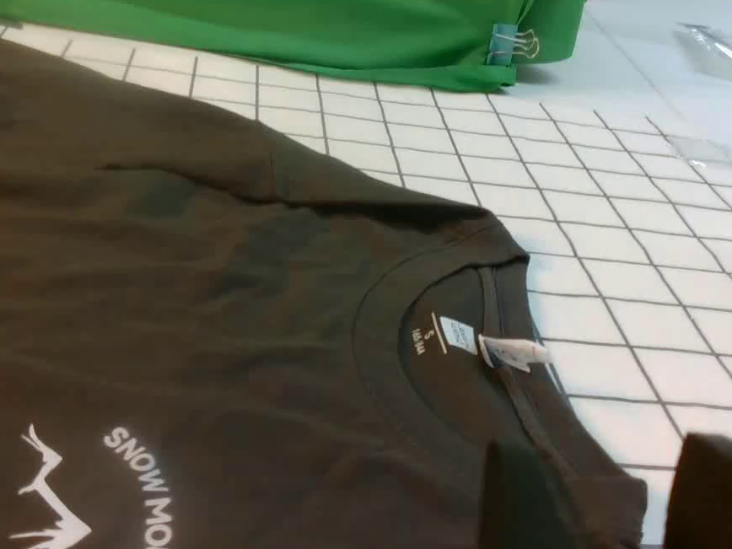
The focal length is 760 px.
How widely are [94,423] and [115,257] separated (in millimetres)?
107

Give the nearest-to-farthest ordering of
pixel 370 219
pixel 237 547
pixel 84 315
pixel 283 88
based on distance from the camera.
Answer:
pixel 237 547
pixel 84 315
pixel 370 219
pixel 283 88

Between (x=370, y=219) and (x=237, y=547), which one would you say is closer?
(x=237, y=547)

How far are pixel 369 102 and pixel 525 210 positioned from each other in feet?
0.532

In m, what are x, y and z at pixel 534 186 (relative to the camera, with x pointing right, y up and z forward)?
(0.110, 0.058, 0.511)

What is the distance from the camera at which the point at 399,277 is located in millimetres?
396

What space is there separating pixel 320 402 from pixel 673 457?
150mm

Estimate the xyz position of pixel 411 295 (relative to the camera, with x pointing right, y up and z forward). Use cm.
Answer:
(2.3, -1.1, 38.4)

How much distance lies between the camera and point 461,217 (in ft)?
1.450

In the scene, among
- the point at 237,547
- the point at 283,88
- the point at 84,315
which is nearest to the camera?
the point at 237,547

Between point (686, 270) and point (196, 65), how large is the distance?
14.53 inches

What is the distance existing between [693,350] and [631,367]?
0.042 m

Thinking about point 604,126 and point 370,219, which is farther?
point 604,126

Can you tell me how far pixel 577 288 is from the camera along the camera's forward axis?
42.1 cm

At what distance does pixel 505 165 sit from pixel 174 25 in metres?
0.280

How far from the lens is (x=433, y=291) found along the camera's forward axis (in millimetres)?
390

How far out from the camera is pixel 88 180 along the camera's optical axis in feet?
1.314

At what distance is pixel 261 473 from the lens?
0.278m

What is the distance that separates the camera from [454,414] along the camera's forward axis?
1.056 feet

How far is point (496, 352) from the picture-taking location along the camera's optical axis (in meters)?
0.358

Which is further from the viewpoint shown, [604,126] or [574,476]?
[604,126]

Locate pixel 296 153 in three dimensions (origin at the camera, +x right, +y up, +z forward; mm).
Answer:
(-41, 72, 455)

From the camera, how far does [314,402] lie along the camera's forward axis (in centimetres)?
31.2
